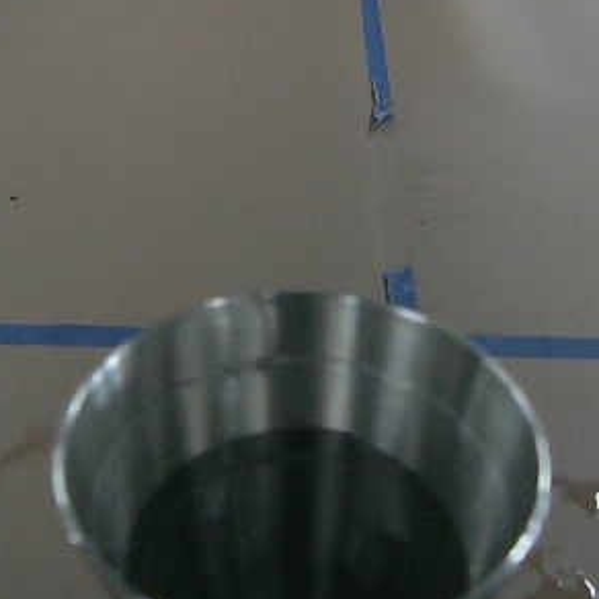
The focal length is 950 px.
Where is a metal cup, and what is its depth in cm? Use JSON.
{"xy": [290, 405], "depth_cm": 11.8}
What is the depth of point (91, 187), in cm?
37.4
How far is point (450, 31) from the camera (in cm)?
53.1
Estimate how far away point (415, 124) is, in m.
0.428
